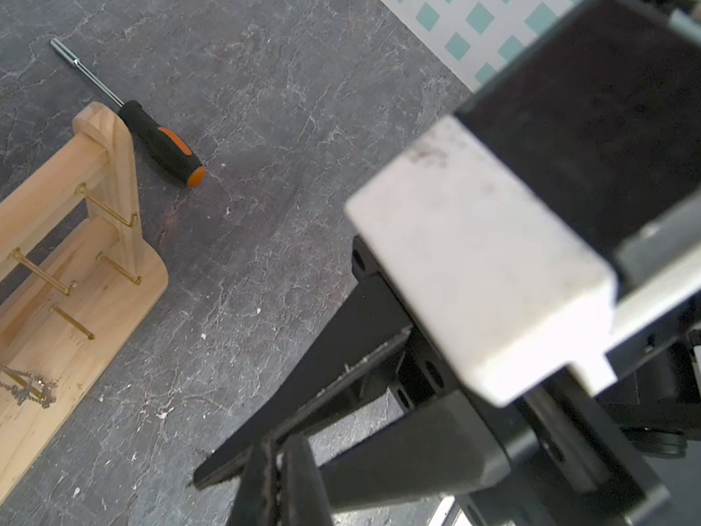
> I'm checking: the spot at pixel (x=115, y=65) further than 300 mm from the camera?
yep
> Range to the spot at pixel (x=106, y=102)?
380 mm
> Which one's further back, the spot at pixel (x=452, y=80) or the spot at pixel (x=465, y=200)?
the spot at pixel (x=452, y=80)
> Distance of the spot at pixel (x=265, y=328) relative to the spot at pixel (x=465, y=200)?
328 mm
